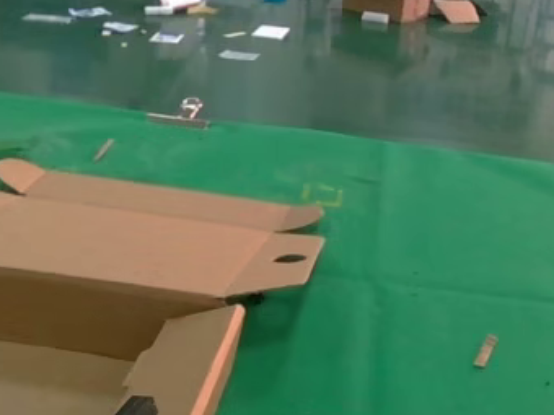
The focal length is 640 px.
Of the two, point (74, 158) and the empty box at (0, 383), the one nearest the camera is the empty box at (0, 383).
